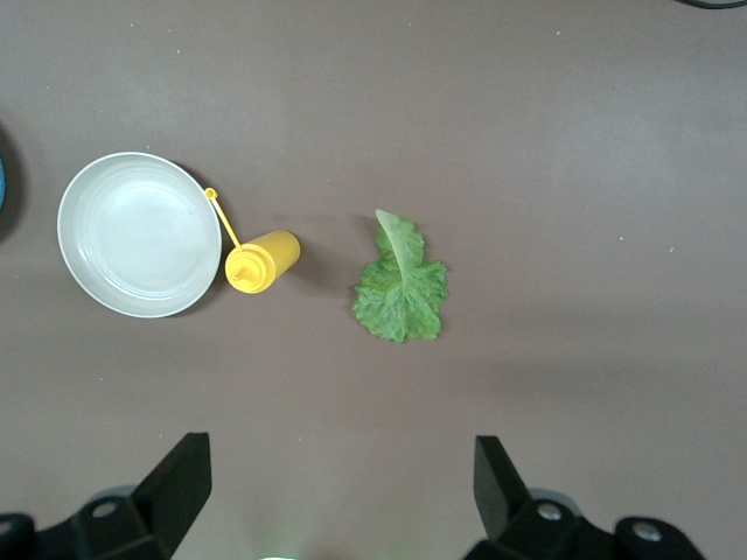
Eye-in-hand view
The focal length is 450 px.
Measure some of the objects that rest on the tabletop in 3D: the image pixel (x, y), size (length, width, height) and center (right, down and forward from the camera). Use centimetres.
yellow plastic bottle: [251, 267], [10.0, 4.7, 15.3], [-12.7, -4.6, 48.1] cm
green lettuce leaf: [400, 294], [15.3, 10.8, 4.0], [3.9, 0.4, 54.3] cm

